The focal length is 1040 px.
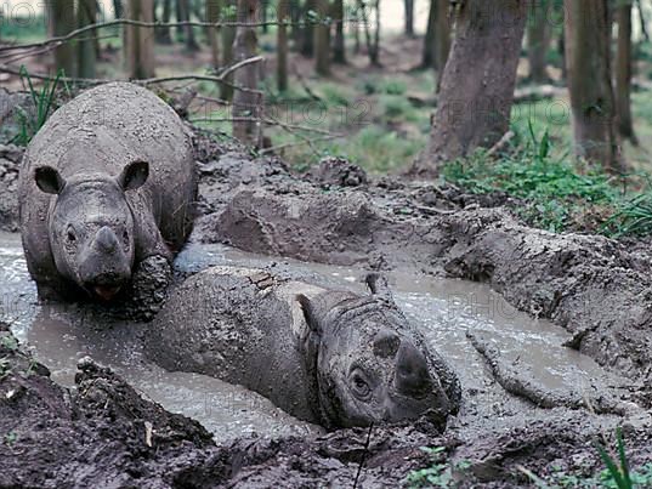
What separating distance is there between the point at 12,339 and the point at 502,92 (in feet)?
27.4

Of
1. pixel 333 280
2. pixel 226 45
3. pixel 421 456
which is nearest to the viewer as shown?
pixel 421 456

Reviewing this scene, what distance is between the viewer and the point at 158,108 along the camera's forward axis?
28.3 ft

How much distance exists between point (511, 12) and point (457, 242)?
443 centimetres

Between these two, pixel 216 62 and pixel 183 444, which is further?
pixel 216 62

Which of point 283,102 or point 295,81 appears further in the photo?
point 295,81

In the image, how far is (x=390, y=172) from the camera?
13626mm

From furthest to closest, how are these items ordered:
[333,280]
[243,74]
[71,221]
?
1. [243,74]
2. [333,280]
3. [71,221]

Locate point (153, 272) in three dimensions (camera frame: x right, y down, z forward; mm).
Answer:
(-1161, 188, 7018)

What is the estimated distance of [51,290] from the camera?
7290mm

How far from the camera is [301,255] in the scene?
29.5ft

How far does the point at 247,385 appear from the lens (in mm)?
6062

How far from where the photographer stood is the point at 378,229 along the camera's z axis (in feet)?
29.4

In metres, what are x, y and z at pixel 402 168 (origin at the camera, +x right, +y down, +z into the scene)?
(1.08, -1.08, 14.69)

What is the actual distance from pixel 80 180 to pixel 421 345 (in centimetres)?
272

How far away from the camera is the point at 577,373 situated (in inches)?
245

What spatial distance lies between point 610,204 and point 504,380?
3846mm

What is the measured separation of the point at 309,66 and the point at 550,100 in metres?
12.5

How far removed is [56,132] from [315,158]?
6.10 meters

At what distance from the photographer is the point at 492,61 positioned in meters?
12.2

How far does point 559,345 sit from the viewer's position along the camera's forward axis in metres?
6.79

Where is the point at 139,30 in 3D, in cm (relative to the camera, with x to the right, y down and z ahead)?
(-304, -347, 1695)
